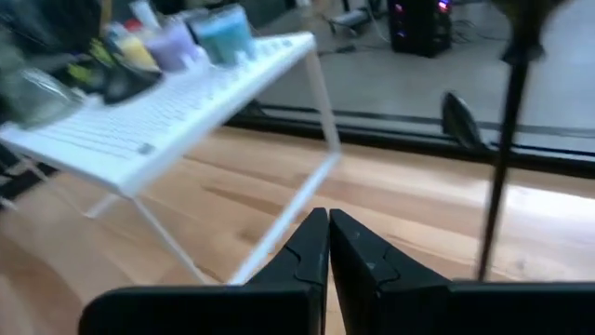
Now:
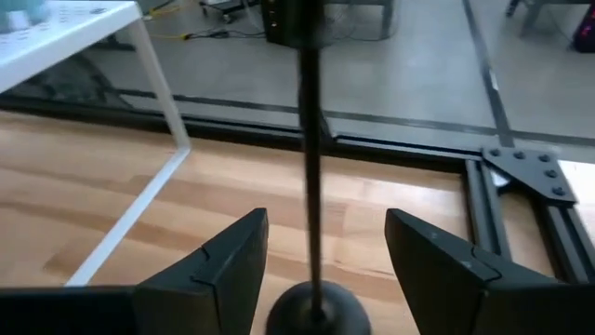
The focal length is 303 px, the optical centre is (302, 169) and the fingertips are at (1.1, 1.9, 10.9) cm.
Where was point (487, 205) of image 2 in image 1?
out of view
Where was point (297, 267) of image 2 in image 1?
[454, 267]
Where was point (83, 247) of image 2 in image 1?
[260, 226]
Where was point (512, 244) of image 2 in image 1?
out of view
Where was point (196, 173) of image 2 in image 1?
[347, 174]
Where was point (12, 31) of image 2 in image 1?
[236, 64]
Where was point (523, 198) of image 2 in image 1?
out of view
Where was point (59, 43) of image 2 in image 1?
[269, 70]
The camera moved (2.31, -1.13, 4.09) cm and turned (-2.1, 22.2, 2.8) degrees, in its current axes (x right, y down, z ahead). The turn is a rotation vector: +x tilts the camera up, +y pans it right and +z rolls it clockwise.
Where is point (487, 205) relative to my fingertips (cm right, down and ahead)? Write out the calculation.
Same point in image 1: out of view, so can't triangulate
Depth by eye: about 24.0 cm
Right of the camera: about 14.8 cm
Down from the camera: about 2.9 cm
From the fingertips = (right, down, depth) - fingertips = (14.8, 2.9, 24.0) - (1.1, 1.9, 10.9) = (13.7, 1.0, 13.1) cm
Between the fingers? no
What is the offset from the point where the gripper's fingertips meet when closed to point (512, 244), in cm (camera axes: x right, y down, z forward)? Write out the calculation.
Same point in image 1: out of view, so can't triangulate
Depth by eye: about 22.5 cm
Right of the camera: about 15.8 cm
Down from the camera: about 5.7 cm
From the fingertips = (right, down, depth) - fingertips = (15.8, 5.7, 22.5) - (1.1, 1.9, 10.9) = (14.7, 3.8, 11.6) cm
Between the fingers? no
